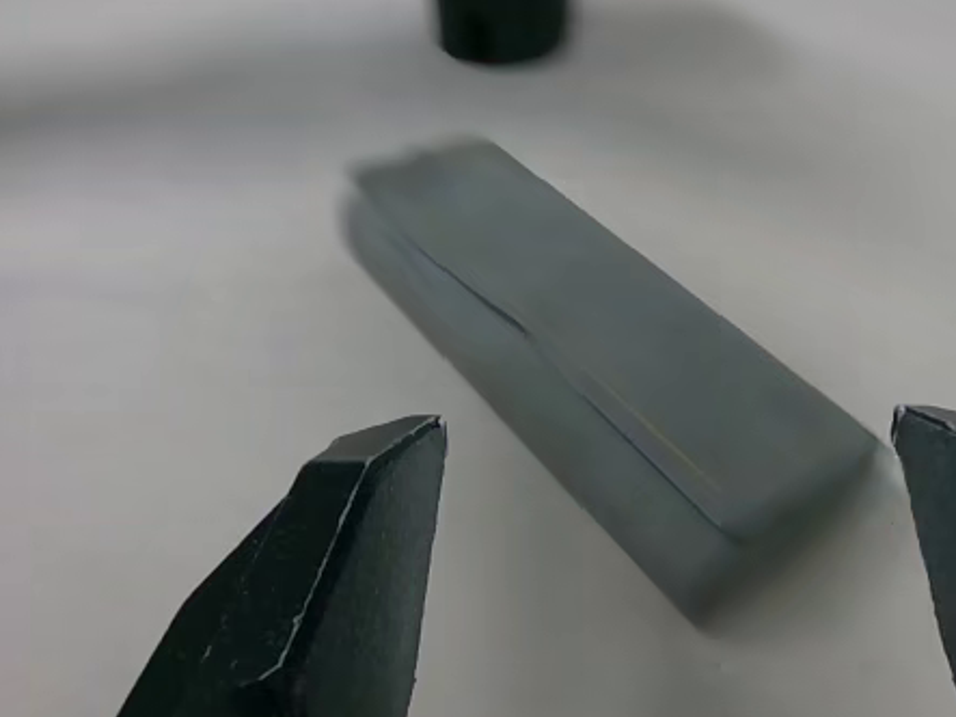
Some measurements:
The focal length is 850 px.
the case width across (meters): 0.05
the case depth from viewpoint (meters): 0.18
